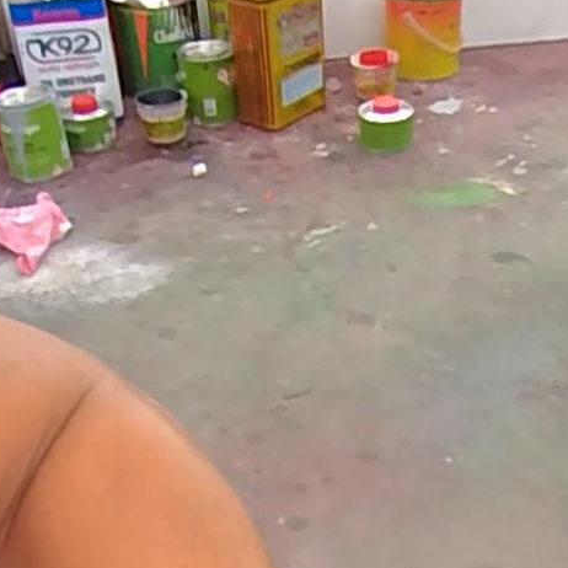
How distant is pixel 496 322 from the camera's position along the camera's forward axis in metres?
1.15

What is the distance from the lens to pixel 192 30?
176.1cm

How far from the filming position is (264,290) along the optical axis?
124.1 cm

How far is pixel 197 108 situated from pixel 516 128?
0.59 m

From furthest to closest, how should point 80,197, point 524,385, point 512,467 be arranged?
point 80,197
point 524,385
point 512,467

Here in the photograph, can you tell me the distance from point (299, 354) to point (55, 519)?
846 millimetres

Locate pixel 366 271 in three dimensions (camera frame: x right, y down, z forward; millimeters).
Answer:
(117, -18, 1264)

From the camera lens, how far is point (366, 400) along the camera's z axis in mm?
1043

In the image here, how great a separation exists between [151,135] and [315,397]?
0.77m

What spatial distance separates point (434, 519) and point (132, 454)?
644mm

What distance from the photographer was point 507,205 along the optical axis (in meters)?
1.39

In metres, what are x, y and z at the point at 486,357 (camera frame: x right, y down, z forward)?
(0.246, 0.089, 1.079)

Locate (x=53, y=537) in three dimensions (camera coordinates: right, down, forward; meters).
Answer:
(-0.074, 0.081, 0.286)

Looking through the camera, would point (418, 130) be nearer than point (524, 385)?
No

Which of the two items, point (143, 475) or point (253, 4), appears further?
point (253, 4)

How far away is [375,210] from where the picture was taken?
1.40 meters

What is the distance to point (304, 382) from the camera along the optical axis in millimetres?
1080

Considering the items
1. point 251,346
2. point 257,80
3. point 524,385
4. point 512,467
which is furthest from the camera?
point 257,80

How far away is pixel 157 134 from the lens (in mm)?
1647

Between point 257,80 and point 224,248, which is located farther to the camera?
point 257,80

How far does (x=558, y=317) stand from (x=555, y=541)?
363 mm

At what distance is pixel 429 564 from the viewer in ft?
2.75

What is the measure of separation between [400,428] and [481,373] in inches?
5.36
